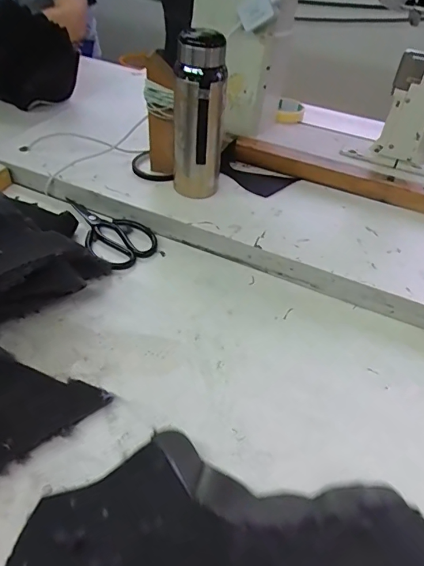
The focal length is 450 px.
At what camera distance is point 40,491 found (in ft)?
1.38

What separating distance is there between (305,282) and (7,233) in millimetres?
389

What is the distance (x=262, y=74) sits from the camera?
0.80 metres

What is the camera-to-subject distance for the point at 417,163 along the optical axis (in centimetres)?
80.1

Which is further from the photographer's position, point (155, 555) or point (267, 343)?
point (267, 343)

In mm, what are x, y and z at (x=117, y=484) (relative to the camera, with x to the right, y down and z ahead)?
(-87, 187, 417)

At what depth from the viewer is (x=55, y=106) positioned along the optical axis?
3.272 feet

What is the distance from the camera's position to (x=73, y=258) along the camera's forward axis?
0.54 m

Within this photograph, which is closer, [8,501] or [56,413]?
[8,501]

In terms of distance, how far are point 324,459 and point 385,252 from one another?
1.051 ft

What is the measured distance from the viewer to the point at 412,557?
38.6 centimetres

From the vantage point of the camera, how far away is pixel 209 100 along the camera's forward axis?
62.2 centimetres

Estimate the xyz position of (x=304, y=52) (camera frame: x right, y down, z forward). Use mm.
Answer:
(187, -464, 908)

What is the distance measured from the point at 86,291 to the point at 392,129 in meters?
0.60

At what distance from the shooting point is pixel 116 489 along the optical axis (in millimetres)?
413

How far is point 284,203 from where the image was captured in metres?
0.73

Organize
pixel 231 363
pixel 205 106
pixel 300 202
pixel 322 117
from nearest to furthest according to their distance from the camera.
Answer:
pixel 231 363 → pixel 205 106 → pixel 300 202 → pixel 322 117

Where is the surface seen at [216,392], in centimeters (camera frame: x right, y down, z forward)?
(0.6, 12.5, 51.1)

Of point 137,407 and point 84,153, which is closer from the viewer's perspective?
point 137,407

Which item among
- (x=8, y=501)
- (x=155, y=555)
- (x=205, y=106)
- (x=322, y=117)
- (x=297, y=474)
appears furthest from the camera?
(x=322, y=117)

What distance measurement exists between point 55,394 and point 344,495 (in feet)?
1.01

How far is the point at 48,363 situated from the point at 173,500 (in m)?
0.23

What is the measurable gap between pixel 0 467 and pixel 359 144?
2.532ft
